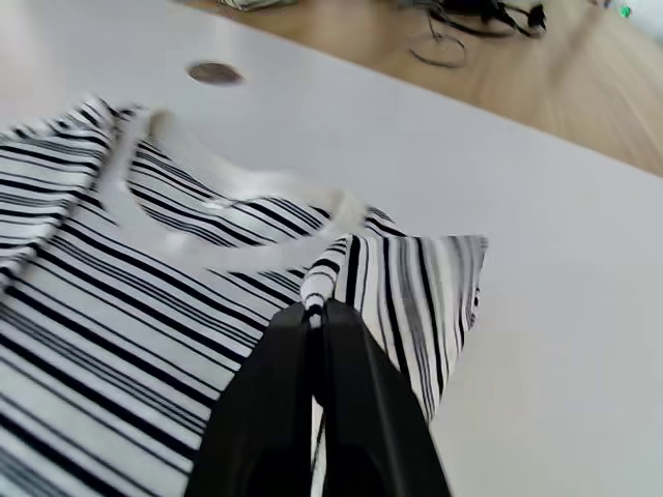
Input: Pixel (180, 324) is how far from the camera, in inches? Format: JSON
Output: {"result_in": 5.6}
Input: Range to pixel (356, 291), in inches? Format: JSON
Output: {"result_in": 5.1}
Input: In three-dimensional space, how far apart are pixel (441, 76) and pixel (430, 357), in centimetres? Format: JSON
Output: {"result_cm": 36.8}
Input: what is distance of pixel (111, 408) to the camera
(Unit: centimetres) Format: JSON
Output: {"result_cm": 12.0}
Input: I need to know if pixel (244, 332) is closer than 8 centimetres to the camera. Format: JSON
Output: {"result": false}
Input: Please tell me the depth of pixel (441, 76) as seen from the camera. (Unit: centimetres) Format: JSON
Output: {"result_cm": 37.2}
